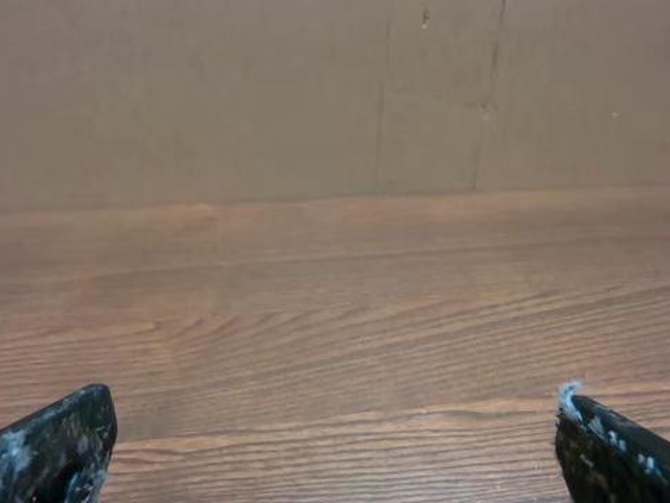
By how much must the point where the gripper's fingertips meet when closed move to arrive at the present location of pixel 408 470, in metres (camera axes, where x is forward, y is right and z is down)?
(0.175, 0.043, 0.097)

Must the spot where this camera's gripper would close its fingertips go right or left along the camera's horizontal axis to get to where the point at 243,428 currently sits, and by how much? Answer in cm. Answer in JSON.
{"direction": "left", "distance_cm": 6.0}

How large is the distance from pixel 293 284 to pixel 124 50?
13.34 inches

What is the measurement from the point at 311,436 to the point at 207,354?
115mm

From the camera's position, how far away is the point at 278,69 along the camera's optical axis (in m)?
0.55

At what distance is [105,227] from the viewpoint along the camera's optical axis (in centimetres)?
54.8

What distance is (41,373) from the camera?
338mm

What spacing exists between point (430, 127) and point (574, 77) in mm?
206

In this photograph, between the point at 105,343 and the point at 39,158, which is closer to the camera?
the point at 105,343

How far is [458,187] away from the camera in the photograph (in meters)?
0.66

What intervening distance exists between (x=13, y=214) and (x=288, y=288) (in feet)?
1.31

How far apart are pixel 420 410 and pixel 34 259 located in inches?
16.80

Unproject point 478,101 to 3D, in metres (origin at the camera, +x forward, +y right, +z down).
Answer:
(0.601, 0.192, -0.200)

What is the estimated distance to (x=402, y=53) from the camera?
1.842ft

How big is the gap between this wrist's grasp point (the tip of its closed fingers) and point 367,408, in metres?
0.23

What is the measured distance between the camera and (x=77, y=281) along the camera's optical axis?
44.5 cm

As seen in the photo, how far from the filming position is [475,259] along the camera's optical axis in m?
0.49

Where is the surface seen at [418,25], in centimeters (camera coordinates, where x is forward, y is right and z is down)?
(54.8, 10.2, -27.5)

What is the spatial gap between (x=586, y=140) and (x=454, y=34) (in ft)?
0.85

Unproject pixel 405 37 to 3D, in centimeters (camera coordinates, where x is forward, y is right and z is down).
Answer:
(55.2, 8.7, -26.3)

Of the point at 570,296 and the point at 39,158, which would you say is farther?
the point at 39,158

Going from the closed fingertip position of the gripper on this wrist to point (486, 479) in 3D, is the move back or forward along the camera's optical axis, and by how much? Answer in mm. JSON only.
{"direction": "forward", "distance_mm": 169}

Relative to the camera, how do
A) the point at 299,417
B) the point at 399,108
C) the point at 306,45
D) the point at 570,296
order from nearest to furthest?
the point at 299,417
the point at 570,296
the point at 306,45
the point at 399,108

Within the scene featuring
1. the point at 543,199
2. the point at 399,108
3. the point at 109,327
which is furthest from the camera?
the point at 543,199

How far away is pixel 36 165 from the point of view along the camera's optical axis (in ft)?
1.86

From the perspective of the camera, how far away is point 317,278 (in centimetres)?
45.1

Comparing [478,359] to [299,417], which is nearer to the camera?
[299,417]
